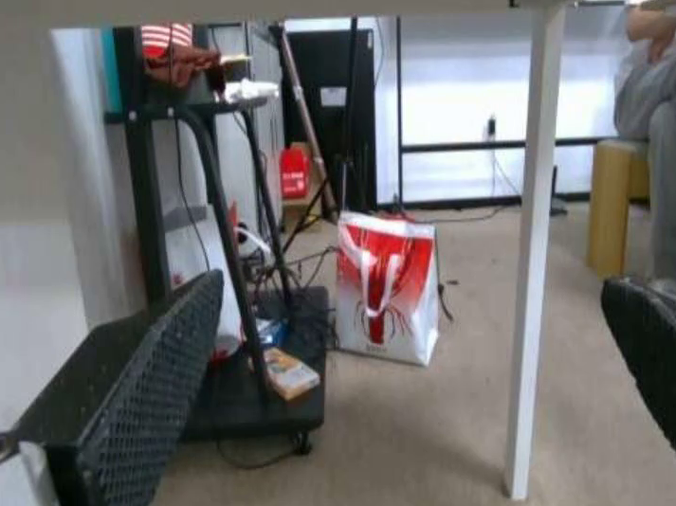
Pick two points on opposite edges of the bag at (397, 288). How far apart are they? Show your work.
Real span ≈ 29.1 cm
Opposite edges: (337, 287), (436, 290)
Span in the image = √((436 − 337)² + (290 − 287)²) = 99 px
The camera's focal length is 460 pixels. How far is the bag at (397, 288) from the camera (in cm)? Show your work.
Distance from the camera = focal length × real span / span in the image = 460 × 29.1 / 99 = 135.2 cm
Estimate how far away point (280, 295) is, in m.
1.535
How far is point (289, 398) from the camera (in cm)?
104.7
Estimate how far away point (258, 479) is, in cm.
95.9
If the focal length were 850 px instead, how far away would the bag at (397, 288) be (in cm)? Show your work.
Distance from the camera = focal length × real span / span in the image = 850 × 29.1 / 99 = 249.8 cm
